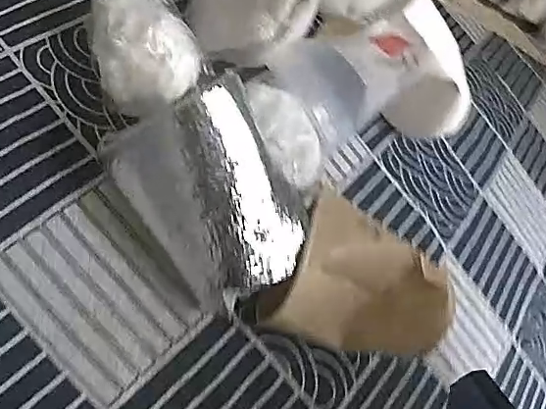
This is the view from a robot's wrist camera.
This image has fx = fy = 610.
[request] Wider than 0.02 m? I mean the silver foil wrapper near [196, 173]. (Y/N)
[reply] Y
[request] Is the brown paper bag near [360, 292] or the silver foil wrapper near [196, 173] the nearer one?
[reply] silver foil wrapper
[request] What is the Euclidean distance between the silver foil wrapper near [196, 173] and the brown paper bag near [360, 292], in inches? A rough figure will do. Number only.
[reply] 4
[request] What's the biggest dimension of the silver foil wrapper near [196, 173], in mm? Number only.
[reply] 75
